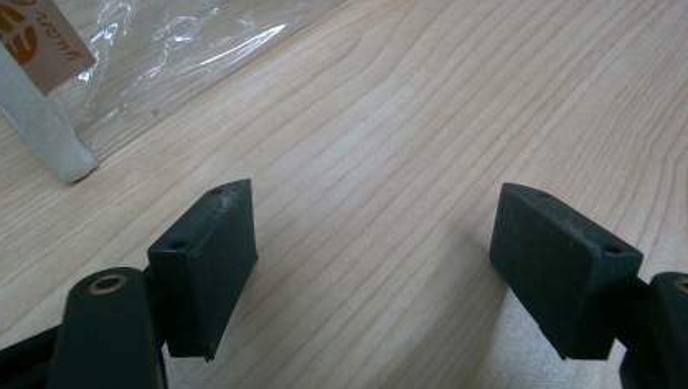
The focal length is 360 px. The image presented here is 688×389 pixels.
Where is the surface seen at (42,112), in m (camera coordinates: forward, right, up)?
(0.094, -0.080, 0.022)

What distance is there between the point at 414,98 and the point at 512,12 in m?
0.067

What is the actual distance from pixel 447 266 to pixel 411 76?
0.074 meters

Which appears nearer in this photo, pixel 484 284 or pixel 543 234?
pixel 543 234

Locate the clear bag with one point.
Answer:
(157, 46)

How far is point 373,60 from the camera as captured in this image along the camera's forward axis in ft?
0.462

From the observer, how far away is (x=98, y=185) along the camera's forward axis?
115mm

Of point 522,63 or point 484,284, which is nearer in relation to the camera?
point 484,284

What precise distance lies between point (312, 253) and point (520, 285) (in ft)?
0.182

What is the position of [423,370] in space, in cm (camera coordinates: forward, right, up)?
(9.3, 2.1, -4.6)

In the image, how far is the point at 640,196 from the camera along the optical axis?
4.56 inches

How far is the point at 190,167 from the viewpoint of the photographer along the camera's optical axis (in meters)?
0.118

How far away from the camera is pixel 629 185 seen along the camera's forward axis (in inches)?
4.63

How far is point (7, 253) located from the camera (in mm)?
105

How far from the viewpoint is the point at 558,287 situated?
6.7 centimetres

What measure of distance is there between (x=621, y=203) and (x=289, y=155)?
109mm

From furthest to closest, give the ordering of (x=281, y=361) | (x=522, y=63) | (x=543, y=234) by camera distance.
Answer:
(x=522, y=63) → (x=281, y=361) → (x=543, y=234)

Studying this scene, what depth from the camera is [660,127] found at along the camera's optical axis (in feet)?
0.421
